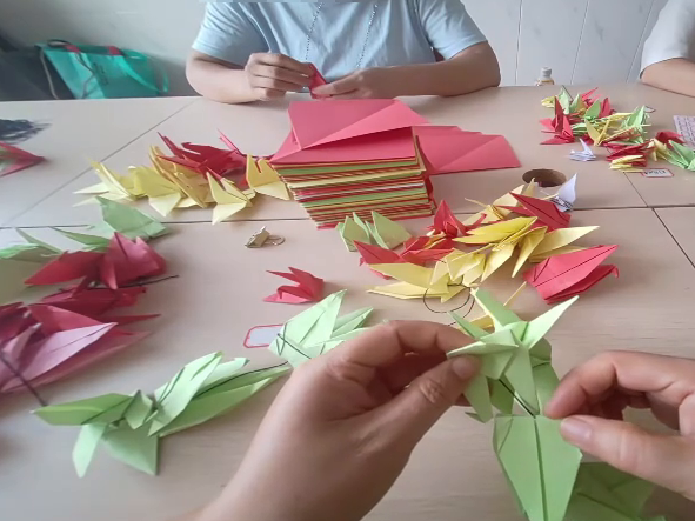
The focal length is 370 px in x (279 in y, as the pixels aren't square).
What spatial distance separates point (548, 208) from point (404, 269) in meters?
0.17

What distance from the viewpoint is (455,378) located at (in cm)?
15.1

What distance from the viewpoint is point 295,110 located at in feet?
1.46

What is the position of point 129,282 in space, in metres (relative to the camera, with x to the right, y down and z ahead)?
(-0.184, 0.028, 0.421)

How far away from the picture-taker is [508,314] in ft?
0.64

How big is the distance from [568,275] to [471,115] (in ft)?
1.56

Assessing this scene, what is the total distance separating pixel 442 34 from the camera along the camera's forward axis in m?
0.68

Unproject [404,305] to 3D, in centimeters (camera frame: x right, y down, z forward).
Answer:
(4.6, 4.8, 30.1)

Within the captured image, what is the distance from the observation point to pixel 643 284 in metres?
0.25

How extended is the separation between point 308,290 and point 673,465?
0.924 feet

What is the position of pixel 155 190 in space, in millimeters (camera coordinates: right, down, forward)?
(-207, -107, 534)

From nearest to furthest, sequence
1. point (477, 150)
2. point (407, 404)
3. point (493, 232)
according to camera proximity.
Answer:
point (407, 404), point (493, 232), point (477, 150)

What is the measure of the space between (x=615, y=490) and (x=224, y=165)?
1.906 feet

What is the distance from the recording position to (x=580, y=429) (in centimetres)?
12.5

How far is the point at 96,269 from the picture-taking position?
0.42 meters

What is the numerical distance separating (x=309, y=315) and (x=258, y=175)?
293mm

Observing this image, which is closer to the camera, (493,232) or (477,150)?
(493,232)

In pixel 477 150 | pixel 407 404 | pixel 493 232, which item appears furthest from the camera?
pixel 477 150

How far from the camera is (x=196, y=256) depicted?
0.44m

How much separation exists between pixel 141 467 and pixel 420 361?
0.657 feet

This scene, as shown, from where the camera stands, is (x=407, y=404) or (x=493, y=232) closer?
(x=407, y=404)

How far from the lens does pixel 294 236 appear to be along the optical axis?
0.43 metres
